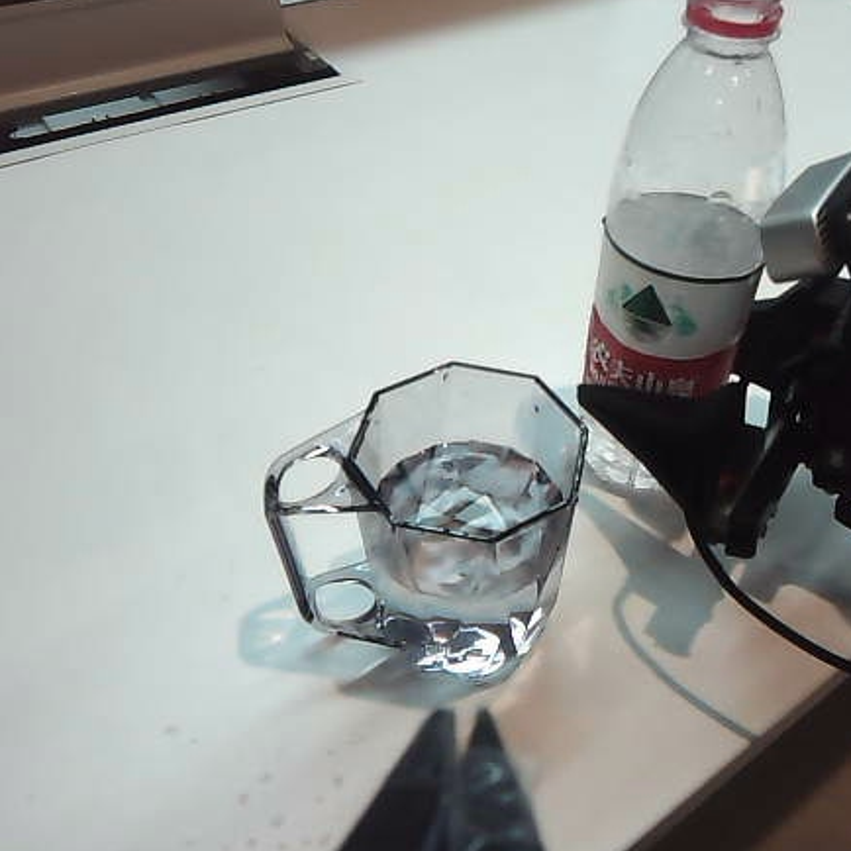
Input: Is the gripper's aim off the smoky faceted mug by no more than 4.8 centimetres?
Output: no
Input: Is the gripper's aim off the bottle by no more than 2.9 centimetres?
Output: no
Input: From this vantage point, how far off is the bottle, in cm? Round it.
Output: 31 centimetres
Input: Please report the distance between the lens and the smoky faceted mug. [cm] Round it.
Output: 27 centimetres
